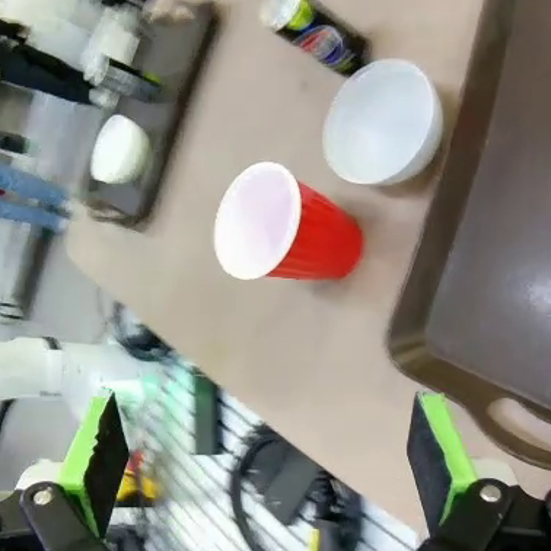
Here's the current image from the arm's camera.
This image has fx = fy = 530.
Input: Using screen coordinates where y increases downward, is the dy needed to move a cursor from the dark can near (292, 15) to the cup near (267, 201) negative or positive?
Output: positive
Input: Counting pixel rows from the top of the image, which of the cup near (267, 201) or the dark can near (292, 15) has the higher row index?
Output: the cup
